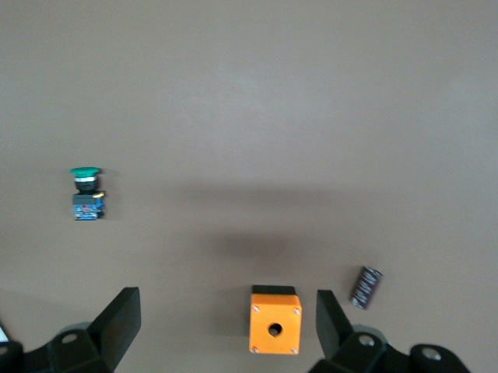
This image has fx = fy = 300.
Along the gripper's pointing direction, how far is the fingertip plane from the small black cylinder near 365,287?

0.292 m in the pointing direction.

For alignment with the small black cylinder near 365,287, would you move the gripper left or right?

The answer is right.

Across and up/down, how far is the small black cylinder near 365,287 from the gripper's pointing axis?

It's 0.193 m right and 0.132 m down.

